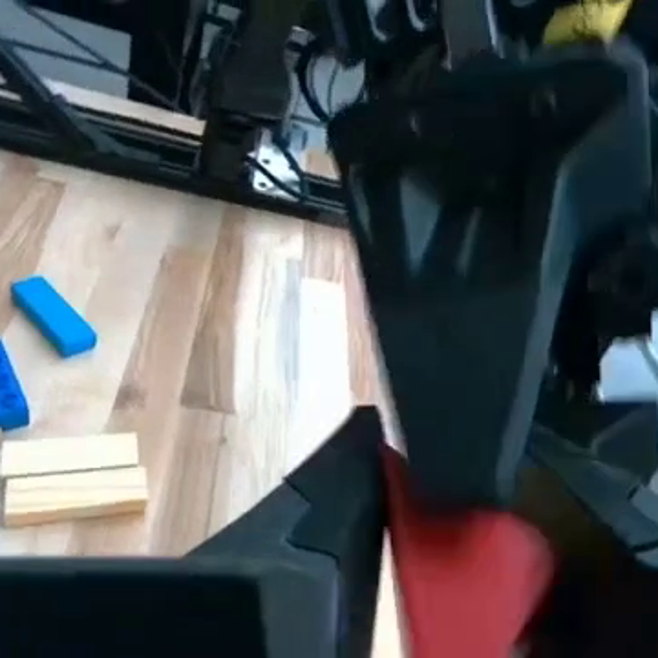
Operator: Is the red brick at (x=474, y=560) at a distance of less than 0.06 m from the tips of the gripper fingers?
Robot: Yes
